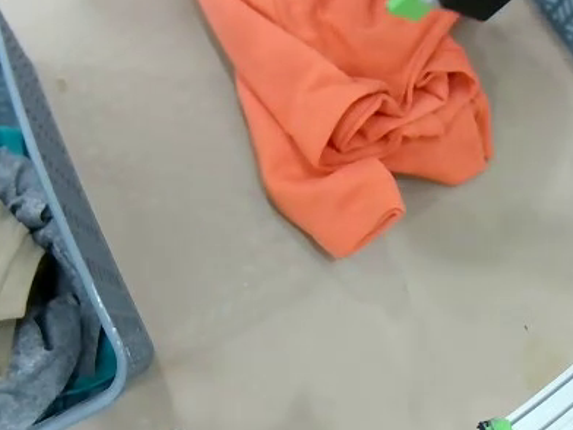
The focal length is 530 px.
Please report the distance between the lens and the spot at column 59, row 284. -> Its depth is about 29.4cm.
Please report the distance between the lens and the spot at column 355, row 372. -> Its depth is about 36.9cm.
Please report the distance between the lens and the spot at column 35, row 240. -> Its depth is about 26.8cm.
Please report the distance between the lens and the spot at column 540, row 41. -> Its depth is about 44.1cm.
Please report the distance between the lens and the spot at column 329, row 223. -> Its depth is about 37.1cm.
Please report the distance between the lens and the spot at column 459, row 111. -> Its depth is about 38.2cm.
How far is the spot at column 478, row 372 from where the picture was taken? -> Depth: 37.4cm.
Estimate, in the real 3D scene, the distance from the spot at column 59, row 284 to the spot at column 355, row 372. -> They're about 21.4cm apart.
